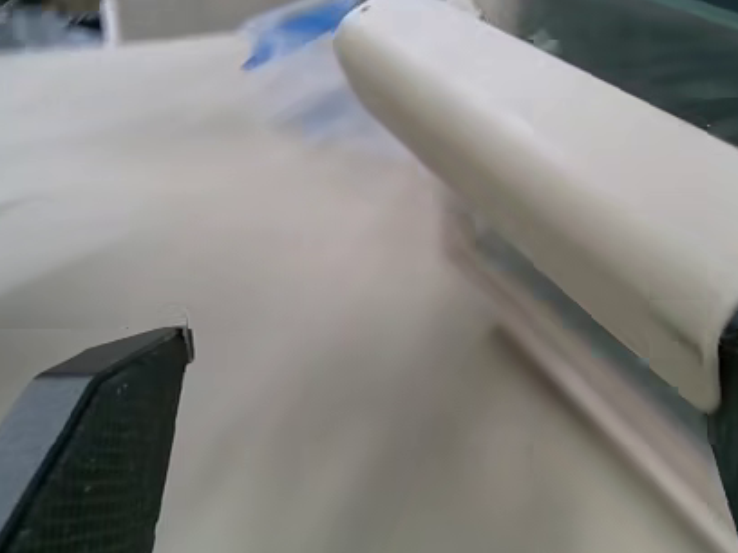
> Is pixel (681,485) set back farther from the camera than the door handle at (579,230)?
Yes
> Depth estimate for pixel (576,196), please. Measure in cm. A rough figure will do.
~10cm
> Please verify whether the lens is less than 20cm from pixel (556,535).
No
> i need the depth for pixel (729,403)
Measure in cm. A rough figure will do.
~8cm
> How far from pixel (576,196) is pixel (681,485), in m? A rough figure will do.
~0.15m
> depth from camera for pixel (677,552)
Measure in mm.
~234mm
